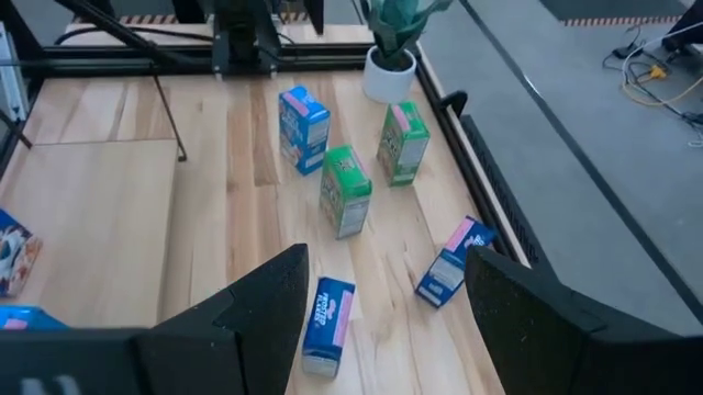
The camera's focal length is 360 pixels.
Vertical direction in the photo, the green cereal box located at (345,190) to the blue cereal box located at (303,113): up.
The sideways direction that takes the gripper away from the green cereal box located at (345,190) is right.
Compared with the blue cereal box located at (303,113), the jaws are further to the right in the image.
